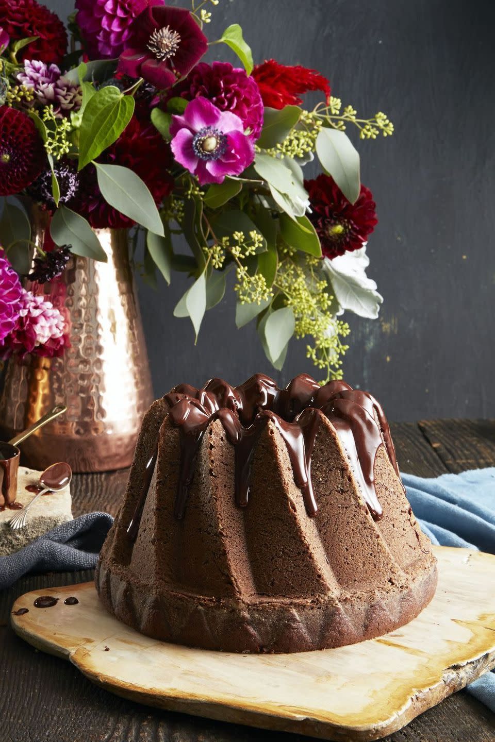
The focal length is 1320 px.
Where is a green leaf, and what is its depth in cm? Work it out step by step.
Position in the image: (103, 122)
Edges: (78, 168), (119, 90)
Size in the image = √((119 - 78)² + (168 - 90)²) = 88 px
Real size ≈ 7.7 cm
Depth = focal length × real size / size in the image = 1320 × 7.7 / 88 = 115.5 cm
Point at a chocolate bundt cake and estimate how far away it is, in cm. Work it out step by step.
Position in the image: (265, 522)
Edges: (113, 525), (416, 522)
Size in the image = √((416 - 113)² + (525 - 522)²) = 303 px
Real size ≈ 22.4 cm
Depth = focal length × real size / size in the image = 1320 × 22.4 / 303 = 97.6 cm
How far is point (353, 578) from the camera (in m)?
0.972
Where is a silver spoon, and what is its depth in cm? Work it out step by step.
Position in the image: (47, 485)
Edges: (10, 527), (67, 464)
Size in the image = √((67 - 10)² + (527 - 464)²) = 85 px
Real size ≈ 7.6 cm
Depth = focal length × real size / size in the image = 1320 × 7.6 / 85 = 118.0 cm
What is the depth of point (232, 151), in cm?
120.1
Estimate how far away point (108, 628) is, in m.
0.979
